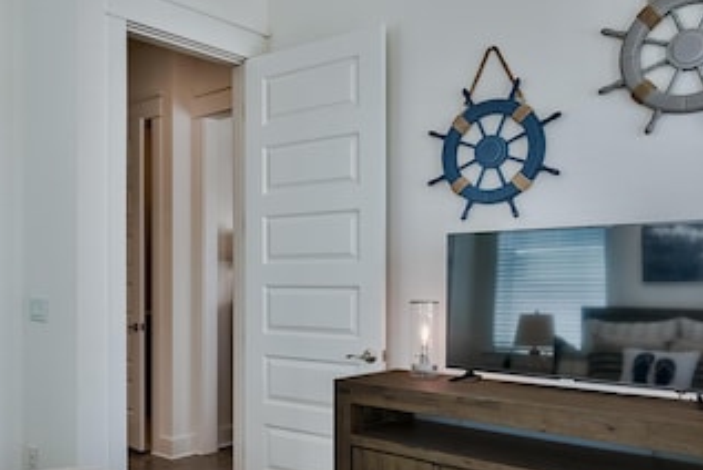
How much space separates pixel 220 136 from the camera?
15.9 feet

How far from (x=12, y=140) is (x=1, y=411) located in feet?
4.28

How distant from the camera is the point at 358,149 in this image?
328 cm

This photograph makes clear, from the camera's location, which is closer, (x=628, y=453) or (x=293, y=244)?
(x=628, y=453)

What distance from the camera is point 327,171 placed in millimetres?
3345

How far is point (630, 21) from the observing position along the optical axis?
2830 mm

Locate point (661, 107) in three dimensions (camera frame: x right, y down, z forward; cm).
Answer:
(107, -44, 272)

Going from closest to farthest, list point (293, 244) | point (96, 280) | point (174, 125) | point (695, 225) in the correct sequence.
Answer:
point (695, 225), point (96, 280), point (293, 244), point (174, 125)

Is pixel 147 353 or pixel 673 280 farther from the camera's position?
pixel 147 353

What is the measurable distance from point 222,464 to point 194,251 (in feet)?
4.84

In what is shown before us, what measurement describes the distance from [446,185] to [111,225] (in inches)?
59.4

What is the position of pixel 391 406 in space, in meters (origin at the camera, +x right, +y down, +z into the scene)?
(0.14, 0.65, 2.64)

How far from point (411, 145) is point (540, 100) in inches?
23.3

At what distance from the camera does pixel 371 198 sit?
10.6 feet

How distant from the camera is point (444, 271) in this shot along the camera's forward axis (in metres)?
3.18

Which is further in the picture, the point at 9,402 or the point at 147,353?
the point at 147,353

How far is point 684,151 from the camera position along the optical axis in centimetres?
270

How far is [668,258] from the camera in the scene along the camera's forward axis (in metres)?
2.45

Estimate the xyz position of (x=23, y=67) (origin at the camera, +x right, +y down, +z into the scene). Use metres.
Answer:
(-1.56, -0.80, 3.09)

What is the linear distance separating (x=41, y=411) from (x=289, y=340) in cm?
123

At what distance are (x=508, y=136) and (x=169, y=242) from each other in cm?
258

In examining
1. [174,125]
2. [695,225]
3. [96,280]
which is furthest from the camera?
[174,125]

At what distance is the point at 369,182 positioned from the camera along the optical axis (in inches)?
128
